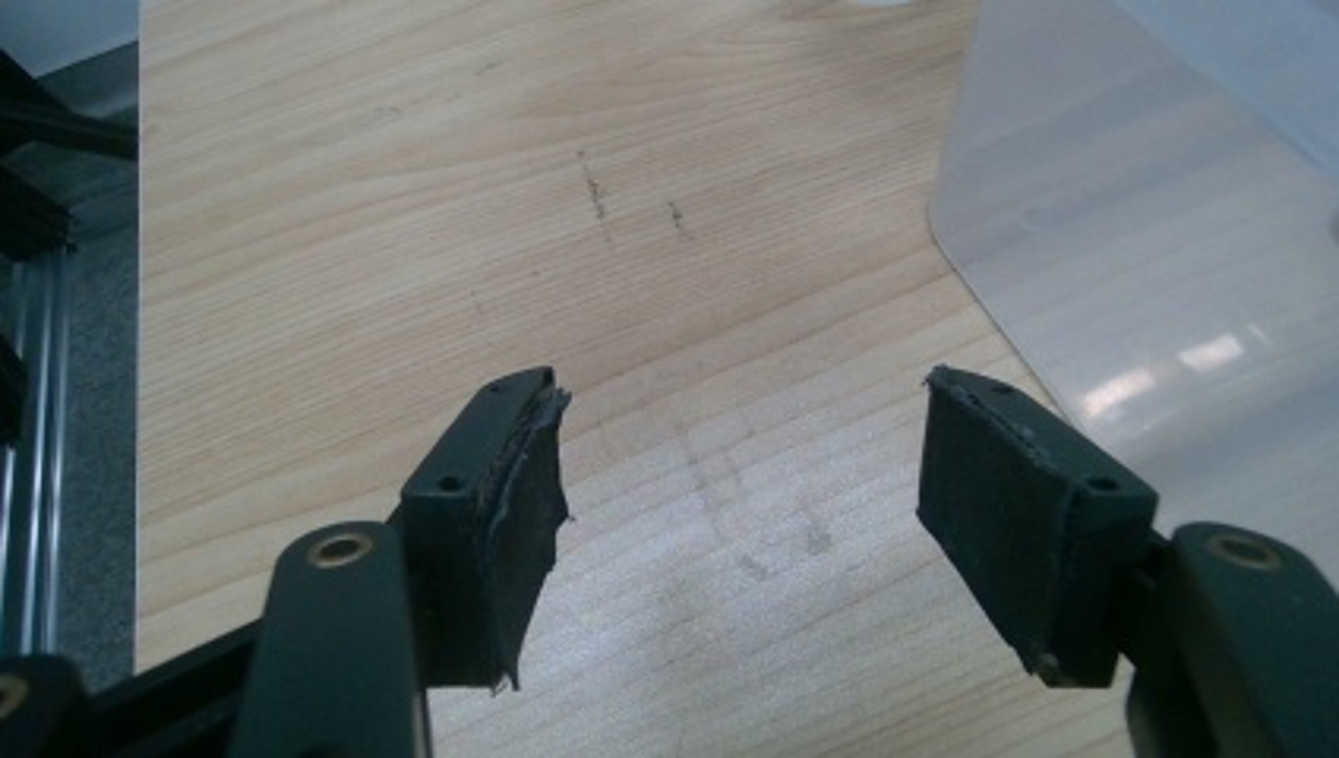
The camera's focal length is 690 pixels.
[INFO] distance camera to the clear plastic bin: 11.5 centimetres
